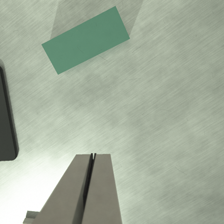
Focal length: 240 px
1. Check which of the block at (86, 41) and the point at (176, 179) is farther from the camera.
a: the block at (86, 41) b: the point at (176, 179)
b: the point at (176, 179)
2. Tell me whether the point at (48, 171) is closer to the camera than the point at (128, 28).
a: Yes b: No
b: No
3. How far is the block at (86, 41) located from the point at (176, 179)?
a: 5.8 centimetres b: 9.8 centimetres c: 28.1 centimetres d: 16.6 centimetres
c: 28.1 centimetres
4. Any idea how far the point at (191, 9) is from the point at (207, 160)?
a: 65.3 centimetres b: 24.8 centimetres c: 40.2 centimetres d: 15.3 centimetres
b: 24.8 centimetres
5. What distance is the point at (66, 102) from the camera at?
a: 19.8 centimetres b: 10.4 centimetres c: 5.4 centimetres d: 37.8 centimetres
d: 37.8 centimetres
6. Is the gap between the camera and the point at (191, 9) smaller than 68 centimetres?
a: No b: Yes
b: Yes
